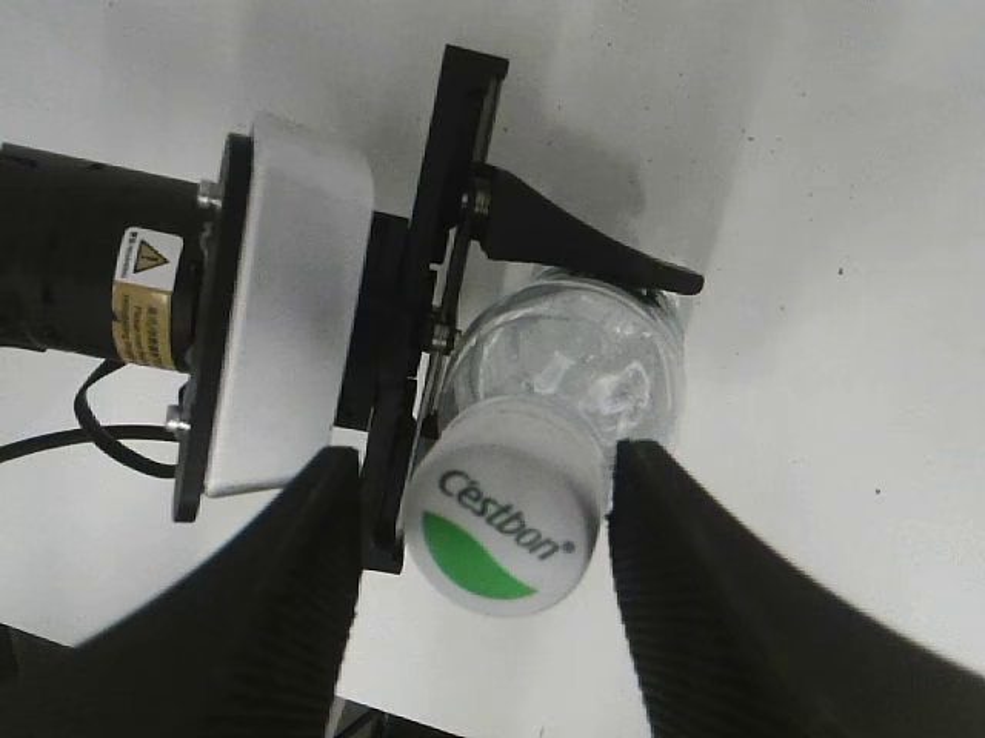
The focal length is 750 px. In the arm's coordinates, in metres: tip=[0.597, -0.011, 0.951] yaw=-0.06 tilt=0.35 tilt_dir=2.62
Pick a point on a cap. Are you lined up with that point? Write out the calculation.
Cap: at (500, 528)
Going straight down, the gripper lands at: (489, 499)
Gap right in the image ~ 0.004 m
Gap up in the image ~ 0.000 m
Image right, in the arm's axes = (cos(yaw), sin(yaw)) = (cos(-0.06), sin(-0.06)) = (0.998, -0.060)
Image up, in the arm's axes = (-sin(yaw), cos(yaw)) = (0.060, 0.998)
Move = gap right * image right + gap up * image up = 0.004 * (0.998, -0.060) + 0.000 * (0.060, 0.998) = (0.004, 0.000) m
New position = tip + move = (0.597, -0.011) + (0.004, 0.000) = (0.601, -0.011) m
Distance to move = sqrt(0.004**2 + 0.000**2) = 0.004 m
Lined up (within 0.02 m)? 0.004 < 0.02, so yes
